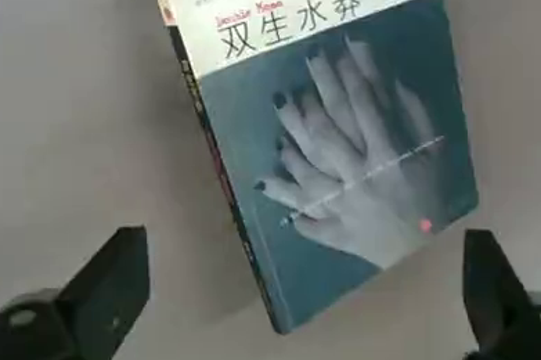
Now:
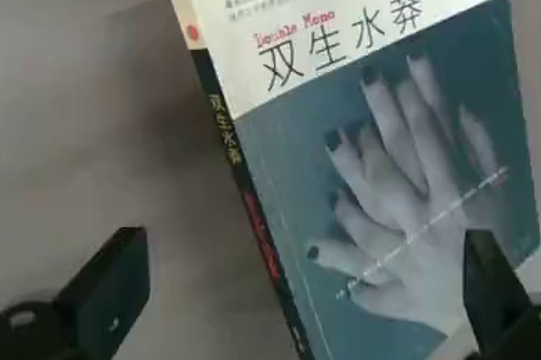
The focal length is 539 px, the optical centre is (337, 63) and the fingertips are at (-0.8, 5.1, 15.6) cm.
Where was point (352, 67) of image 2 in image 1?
[297, 44]
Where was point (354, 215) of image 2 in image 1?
[298, 161]
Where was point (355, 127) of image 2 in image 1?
[299, 91]
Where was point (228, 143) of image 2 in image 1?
[194, 96]
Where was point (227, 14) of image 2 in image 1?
[194, 1]
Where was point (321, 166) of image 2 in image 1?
[269, 120]
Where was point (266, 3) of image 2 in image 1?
out of view
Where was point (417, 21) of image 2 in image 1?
[356, 10]
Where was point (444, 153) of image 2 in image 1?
[381, 118]
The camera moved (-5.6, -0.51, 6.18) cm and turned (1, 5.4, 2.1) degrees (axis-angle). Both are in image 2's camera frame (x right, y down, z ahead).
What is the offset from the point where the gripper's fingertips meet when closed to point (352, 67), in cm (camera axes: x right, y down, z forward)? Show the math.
Match in image 1: (297, 44)
Lens distortion: small
Corrected for the turn = (297, 44) rotated by (-1, -5.4, -2.1) degrees = (245, 56)
Disparity in x = 245 − 352 = -107 px
Pixels from centre = 245 − 337 = -92 px
Depth = (focal length × move right − pixels from centre × move ahead) ÷ disparity = (539 × (-5.6) − (-92) × 6.18) ÷ (-107) = (-3018.4 − (-568.56)) ÷ (-107) = -2449.84 ÷ (-107) = 22.9 cm
Right of the camera = (x − centre x) × depth ÷ focal length = (352 − 337) × 22.9 ÷ 539 = 0.6 cm
Down from the camera = (y − centre y) × depth ÷ focal length = (67 − 63) × 22.9 ÷ 539 = 0.2 cm
From the fingertips = (right, down, depth) − fingertips = (0.6, 0.2, 22.9) − (-0.8, 5.1, 15.6) = (1.4, -4.9, 7.3) cm
If I closed now, would that point be between the fingertips? no
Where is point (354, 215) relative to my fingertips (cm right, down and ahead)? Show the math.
Match in image 1: (298, 161)
Lens distortion: small
Corrected for the turn = (298, 161) rotated by (-1, -5.4, -2.1) degrees = (250, 174)
Disparity in x = 250 − 354 = -104 px
Pixels from centre = 250 − 337 = -87 px
Depth = (focal length × move right − pixels from centre × move ahead) ÷ disparity = (539 × (-5.6) − (-87) × 6.18) ÷ (-104) = (-3018.4 − (-537.66)) ÷ (-104) = -2480.74 ÷ (-104) = 23.9 cm
Right of the camera = (x − centre x) × depth ÷ focal length = (354 − 337) × 23.9 ÷ 539 = 0.8 cm
Down from the camera = (y − centre y) × depth ÷ focal length = (215 − 63) × 23.9 ÷ 539 = 6.7 cm
From the fingertips = (right, down, depth) − fingertips = (0.8, 6.7, 23.9) − (-0.8, 5.1, 15.6) = (1.6, 1.6, 8.3) cm
If I closed now, would that point be between the fingertips? no
